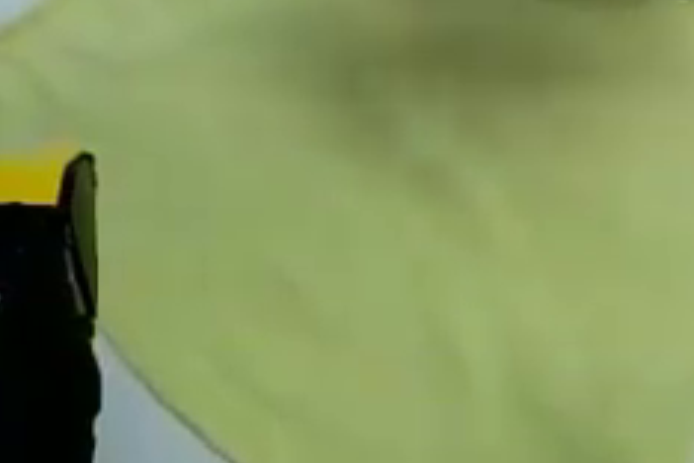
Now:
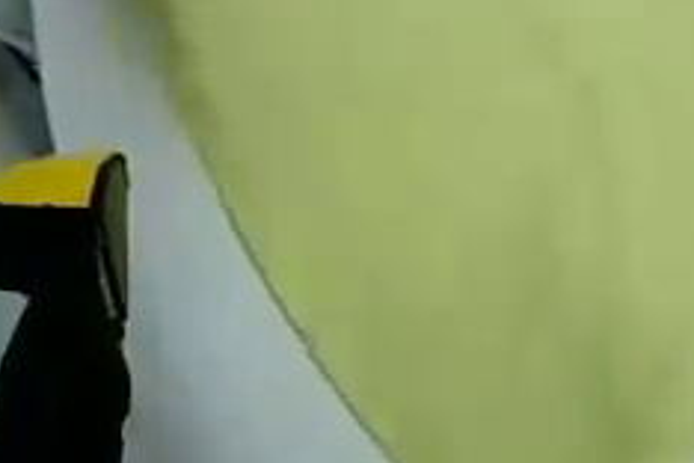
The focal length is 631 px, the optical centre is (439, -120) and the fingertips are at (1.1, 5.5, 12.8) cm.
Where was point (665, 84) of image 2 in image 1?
[509, 150]
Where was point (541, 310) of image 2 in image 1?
[459, 389]
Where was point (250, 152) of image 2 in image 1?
[150, 321]
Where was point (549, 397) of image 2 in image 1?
out of view
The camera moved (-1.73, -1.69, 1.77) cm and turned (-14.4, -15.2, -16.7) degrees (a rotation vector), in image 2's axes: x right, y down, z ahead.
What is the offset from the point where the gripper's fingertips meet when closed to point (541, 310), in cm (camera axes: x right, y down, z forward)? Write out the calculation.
In image 1: (459, 389)
Lens distortion: too large to triangulate
Depth by eye ≈ 14.4 cm
Right of the camera ≈ 2.8 cm
Down from the camera ≈ 11.9 cm
From the fingertips = (right, down, depth) - fingertips = (2.8, 11.9, 14.4) - (1.1, 5.5, 12.8) = (1.7, 6.4, 1.6) cm
Between the fingers? no
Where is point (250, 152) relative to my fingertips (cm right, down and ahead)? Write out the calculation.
In image 1: (150, 321)
Lens distortion: too large to triangulate
Depth by eye ≈ 18.6 cm
Right of the camera ≈ -6.2 cm
Down from the camera ≈ 8.9 cm
From the fingertips = (right, down, depth) - fingertips = (-6.2, 8.9, 18.6) - (1.1, 5.5, 12.8) = (-7.3, 3.4, 5.8) cm
Between the fingers? no
